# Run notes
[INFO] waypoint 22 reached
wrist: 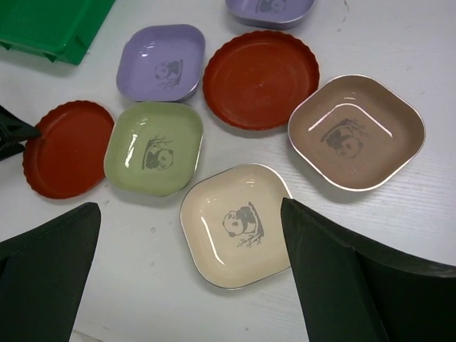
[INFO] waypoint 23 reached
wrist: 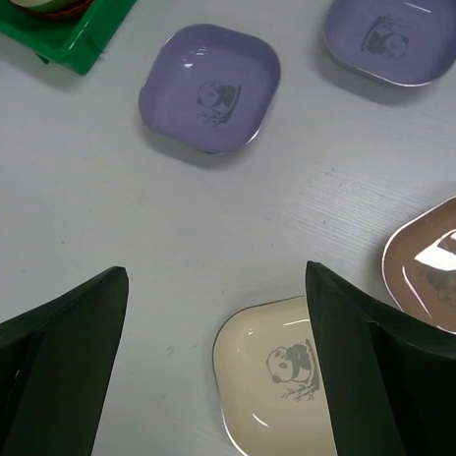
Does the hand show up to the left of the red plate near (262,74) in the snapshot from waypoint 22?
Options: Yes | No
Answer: Yes
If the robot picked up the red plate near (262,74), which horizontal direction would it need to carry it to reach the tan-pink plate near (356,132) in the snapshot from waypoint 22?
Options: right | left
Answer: right
